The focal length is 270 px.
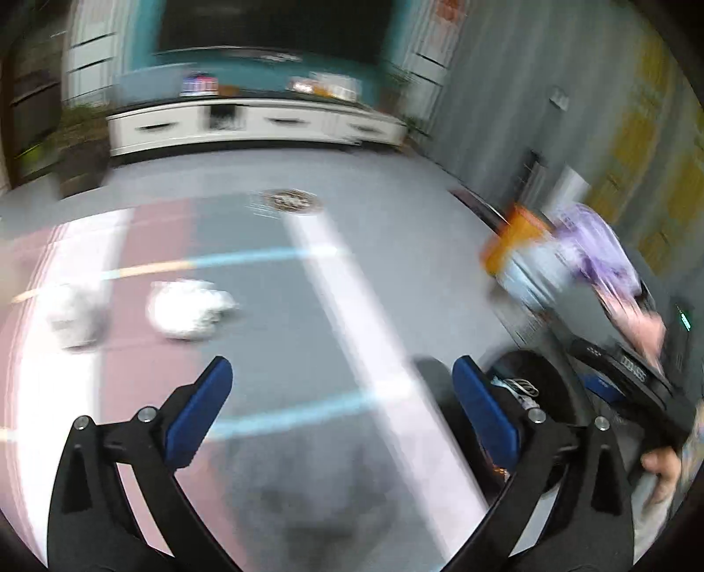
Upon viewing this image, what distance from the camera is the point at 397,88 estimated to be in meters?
1.77

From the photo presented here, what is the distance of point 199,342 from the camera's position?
0.24 meters

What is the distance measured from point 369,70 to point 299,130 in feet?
2.65

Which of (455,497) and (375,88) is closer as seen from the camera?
(455,497)

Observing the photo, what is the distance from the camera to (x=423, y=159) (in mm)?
2291

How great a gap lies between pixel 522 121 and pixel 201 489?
93.12 inches

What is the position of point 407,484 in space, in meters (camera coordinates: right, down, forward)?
(0.059, 0.179, 0.187)

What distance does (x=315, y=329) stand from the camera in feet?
0.93

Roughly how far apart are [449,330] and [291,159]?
1361mm

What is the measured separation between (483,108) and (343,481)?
2.48 m

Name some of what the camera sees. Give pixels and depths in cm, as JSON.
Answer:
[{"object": "black round bin", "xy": [559, 396], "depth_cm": 29.1}, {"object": "round patterned disc", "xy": [291, 200], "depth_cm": 44.3}]

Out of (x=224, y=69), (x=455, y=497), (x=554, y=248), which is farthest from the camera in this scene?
(x=224, y=69)

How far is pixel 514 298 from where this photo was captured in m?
0.91

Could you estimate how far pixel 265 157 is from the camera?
1531 millimetres

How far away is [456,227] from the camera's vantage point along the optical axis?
1.46 metres

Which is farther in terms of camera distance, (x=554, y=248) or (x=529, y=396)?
(x=554, y=248)

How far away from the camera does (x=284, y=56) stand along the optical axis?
132.9 cm

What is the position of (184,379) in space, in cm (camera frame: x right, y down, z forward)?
(-14.5, 8.9, 20.7)
